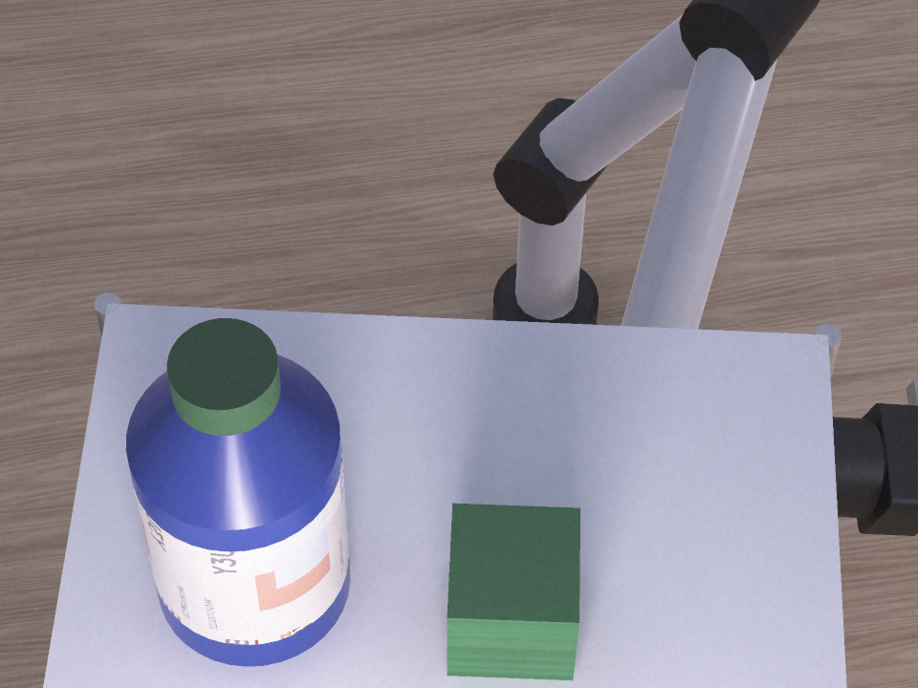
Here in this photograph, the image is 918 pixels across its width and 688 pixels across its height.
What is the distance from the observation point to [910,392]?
129.7 cm

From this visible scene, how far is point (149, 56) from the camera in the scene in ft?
5.353

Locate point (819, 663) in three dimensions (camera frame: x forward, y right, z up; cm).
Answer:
(69.2, 11.1, -9.9)

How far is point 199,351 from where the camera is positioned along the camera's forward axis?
0.608 metres

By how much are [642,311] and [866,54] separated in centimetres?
52.3

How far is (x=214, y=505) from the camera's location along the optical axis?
2.025ft

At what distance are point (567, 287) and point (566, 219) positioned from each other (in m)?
0.075

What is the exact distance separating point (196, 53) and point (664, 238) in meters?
0.565

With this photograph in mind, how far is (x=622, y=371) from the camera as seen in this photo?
0.752m

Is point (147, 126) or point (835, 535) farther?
point (147, 126)

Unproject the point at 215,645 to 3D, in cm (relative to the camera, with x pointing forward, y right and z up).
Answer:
(68.2, -7.4, -9.2)

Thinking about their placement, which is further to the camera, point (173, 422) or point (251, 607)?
point (251, 607)

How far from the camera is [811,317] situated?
1.505 meters

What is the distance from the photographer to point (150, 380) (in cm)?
74.9

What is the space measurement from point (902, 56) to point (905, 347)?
0.258 meters

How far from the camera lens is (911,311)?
59.39 inches

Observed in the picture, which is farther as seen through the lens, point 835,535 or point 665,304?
point 665,304

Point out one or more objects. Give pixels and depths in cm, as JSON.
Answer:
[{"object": "cube", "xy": [513, 591], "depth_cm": 66.2}]
